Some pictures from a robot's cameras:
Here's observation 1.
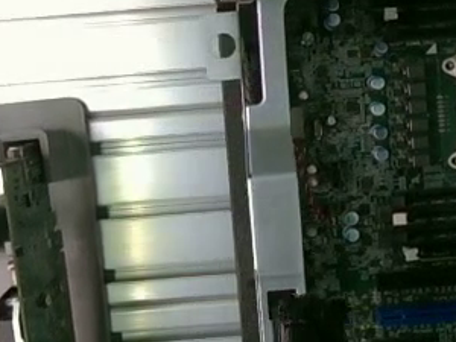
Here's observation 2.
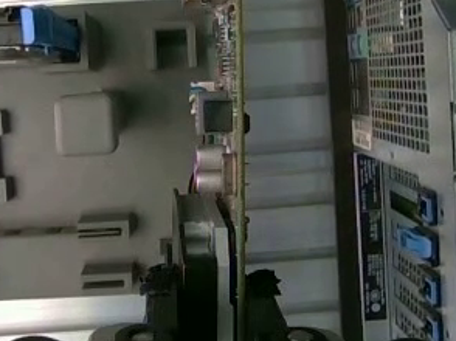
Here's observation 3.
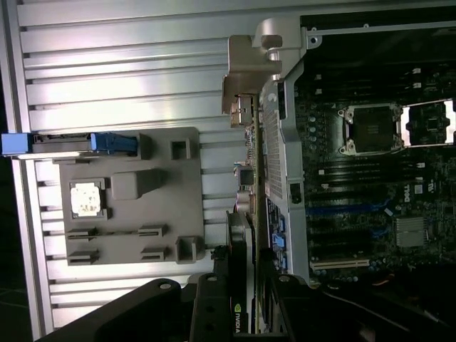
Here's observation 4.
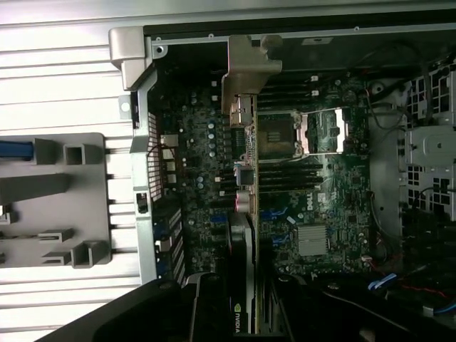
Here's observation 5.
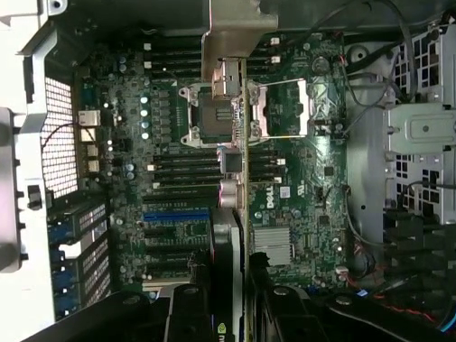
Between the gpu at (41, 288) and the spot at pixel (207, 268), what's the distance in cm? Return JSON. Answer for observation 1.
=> {"estimate_cm": 10.0}
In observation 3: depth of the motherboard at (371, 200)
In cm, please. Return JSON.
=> {"estimate_cm": 42.1}
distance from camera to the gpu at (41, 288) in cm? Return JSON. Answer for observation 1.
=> {"estimate_cm": 32.2}
